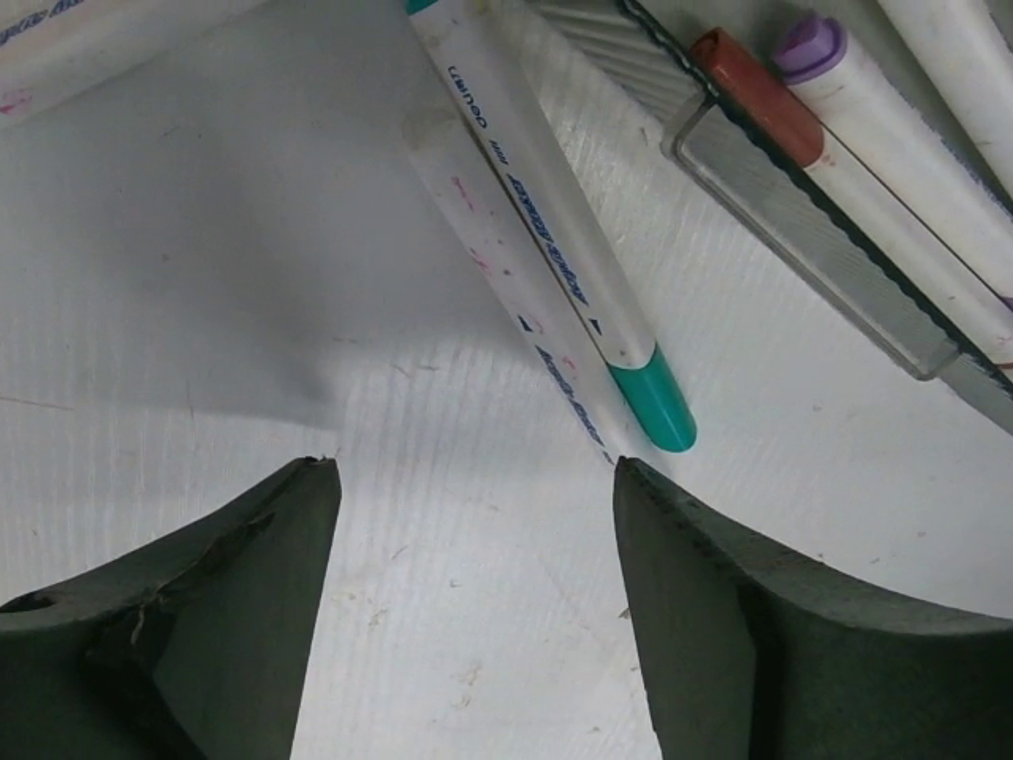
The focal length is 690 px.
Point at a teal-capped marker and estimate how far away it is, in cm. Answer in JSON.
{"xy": [481, 75], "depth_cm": 12.1}
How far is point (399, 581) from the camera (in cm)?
19.3
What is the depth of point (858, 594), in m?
0.077
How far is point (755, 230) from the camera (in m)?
0.098
